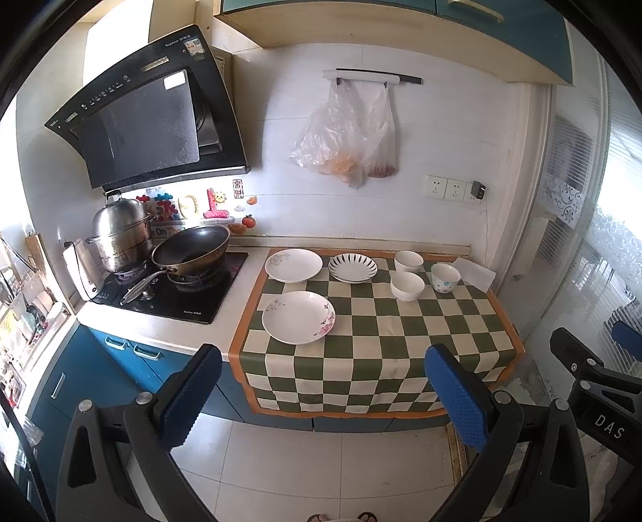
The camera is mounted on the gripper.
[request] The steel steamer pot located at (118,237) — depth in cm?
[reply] roughly 67.9 cm
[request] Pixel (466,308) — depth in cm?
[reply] roughly 72.8 cm
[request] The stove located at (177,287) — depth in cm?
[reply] roughly 79.3 cm
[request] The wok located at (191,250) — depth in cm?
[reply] roughly 87.7 cm
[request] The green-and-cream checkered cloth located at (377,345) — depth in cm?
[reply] roughly 62.3 cm
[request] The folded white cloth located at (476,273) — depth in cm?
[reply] roughly 86.0 cm
